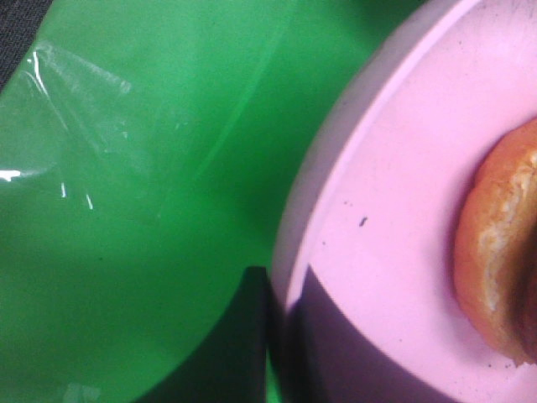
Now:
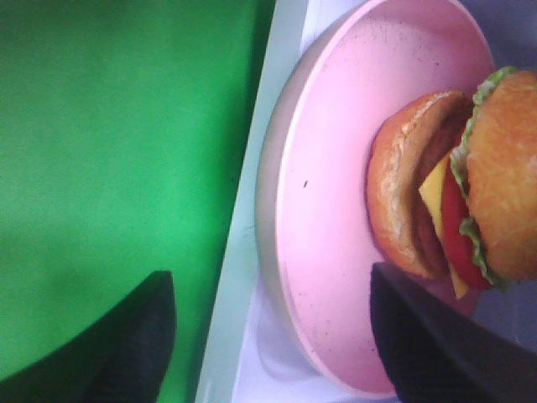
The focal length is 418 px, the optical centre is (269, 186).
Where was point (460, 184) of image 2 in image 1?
out of view
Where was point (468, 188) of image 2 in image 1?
out of view
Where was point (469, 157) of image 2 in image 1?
out of view
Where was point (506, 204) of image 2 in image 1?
out of view
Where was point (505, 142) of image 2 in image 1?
out of view
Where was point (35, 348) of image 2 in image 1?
on the gripper
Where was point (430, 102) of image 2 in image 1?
out of view
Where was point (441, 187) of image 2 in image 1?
out of view
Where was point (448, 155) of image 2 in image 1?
out of view
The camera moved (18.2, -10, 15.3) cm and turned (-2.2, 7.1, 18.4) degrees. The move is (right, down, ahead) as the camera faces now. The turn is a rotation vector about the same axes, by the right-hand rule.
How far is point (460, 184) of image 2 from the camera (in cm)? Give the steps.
In image 1: out of view, so can't triangulate
Depth ~ 20.4 cm
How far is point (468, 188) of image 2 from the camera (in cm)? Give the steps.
In image 1: out of view, so can't triangulate
Depth ~ 20.4 cm
